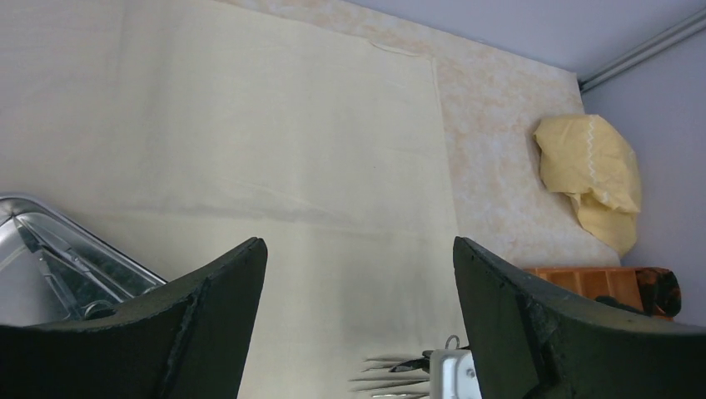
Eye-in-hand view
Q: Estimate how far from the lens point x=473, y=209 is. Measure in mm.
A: around 594mm
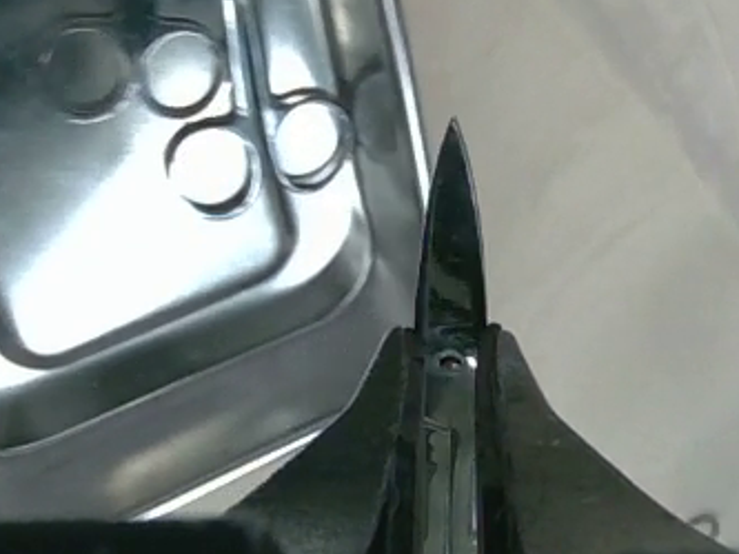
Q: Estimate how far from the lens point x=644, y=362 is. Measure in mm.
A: around 425mm
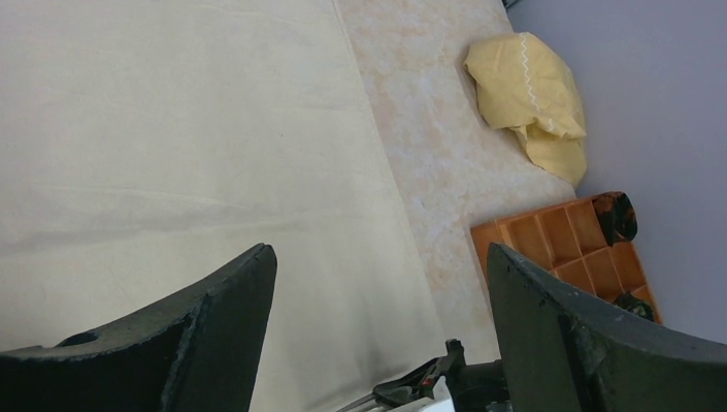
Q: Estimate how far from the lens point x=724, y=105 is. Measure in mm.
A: around 667mm
